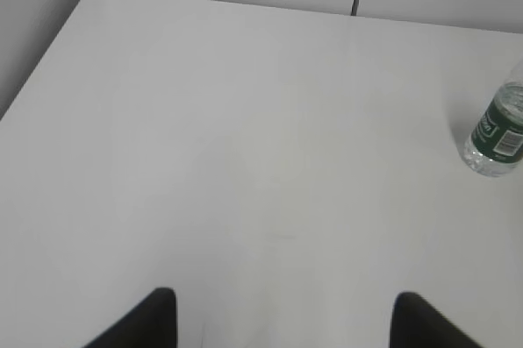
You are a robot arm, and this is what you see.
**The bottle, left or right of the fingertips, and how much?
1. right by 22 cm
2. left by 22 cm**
1

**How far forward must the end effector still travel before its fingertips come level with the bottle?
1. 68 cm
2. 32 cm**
2

